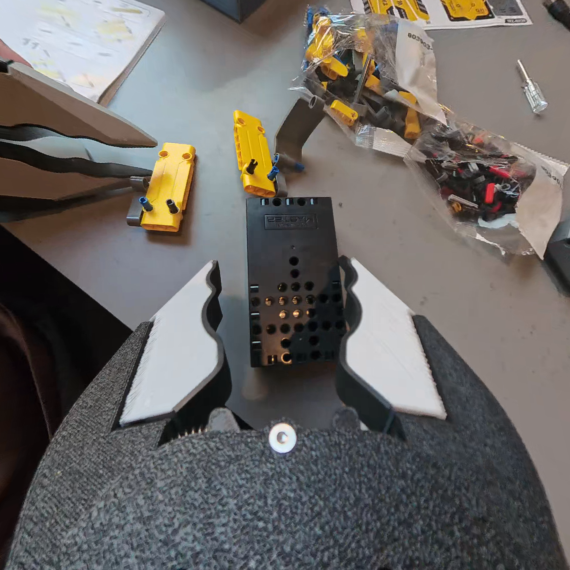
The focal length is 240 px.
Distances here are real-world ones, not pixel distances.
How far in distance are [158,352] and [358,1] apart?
366mm

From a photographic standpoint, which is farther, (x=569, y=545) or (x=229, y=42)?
(x=229, y=42)

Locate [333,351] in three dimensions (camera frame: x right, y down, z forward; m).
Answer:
(0.028, 0.038, 0.139)

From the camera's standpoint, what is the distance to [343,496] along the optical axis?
43 mm

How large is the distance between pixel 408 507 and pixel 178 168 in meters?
0.20

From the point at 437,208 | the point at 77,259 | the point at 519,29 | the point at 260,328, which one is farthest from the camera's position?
the point at 519,29

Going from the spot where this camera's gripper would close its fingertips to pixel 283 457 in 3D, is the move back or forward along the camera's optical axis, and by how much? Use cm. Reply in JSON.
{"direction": "back", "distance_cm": 10.2}

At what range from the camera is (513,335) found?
0.564 feet

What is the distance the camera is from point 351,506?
0.04m

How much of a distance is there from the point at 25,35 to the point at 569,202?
0.47 m

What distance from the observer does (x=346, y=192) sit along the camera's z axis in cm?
19.0

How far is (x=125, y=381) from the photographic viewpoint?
0.221 ft

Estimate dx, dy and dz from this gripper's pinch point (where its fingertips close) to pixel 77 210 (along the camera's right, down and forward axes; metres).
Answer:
(-0.147, -0.039, 0.017)

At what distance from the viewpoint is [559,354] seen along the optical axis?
0.17 m

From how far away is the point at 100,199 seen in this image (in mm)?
173

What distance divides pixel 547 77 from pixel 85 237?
17.20 inches

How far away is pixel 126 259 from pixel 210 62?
0.614 ft

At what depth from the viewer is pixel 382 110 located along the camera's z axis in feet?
0.64

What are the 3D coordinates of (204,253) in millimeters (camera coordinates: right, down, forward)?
(-57, -22, 170)

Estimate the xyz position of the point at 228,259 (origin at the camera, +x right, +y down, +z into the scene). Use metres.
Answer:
(-0.040, -0.018, 0.170)

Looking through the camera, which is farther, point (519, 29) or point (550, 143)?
point (519, 29)

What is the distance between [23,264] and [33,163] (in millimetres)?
173

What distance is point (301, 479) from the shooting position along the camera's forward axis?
0.149ft

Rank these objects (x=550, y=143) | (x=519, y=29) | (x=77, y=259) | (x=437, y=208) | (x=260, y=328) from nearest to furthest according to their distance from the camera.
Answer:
1. (x=260, y=328)
2. (x=77, y=259)
3. (x=437, y=208)
4. (x=550, y=143)
5. (x=519, y=29)

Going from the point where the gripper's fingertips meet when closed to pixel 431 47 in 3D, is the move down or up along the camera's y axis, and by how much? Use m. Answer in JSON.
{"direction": "up", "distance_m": 0.183}

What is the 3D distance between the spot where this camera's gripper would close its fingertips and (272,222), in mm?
27

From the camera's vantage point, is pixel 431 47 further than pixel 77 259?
Yes
